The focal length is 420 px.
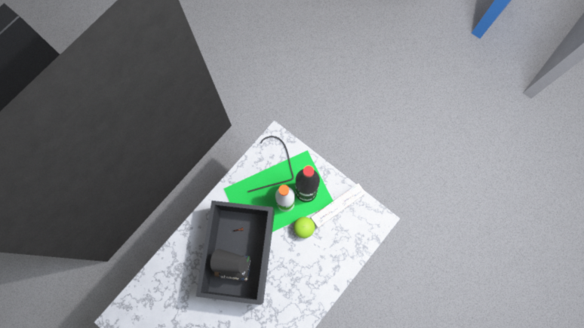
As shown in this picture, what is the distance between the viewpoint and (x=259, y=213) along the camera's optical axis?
1.42m

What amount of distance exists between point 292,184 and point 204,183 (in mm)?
847

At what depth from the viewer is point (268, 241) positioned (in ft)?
4.38

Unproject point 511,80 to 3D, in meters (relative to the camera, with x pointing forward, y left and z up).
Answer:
(2.334, -1.194, 0.454)

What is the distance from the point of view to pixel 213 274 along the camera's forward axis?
55.43 inches

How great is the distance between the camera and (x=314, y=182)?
4.154 feet

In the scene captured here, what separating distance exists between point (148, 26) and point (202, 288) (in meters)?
0.80

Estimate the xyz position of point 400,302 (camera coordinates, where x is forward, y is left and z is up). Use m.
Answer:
(2.036, -0.518, -0.666)

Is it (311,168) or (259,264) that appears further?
(259,264)

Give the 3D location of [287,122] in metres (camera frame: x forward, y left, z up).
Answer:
(2.283, 0.023, 0.224)

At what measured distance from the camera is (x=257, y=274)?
4.613 feet

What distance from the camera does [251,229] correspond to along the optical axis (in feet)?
4.74

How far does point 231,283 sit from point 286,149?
0.50 m

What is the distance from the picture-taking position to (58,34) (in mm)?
2443

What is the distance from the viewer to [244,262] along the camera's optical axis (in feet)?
4.19

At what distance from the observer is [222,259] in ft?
4.16

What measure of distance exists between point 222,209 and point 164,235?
834 mm

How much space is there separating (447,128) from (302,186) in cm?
129.0

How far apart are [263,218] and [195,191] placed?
2.753ft
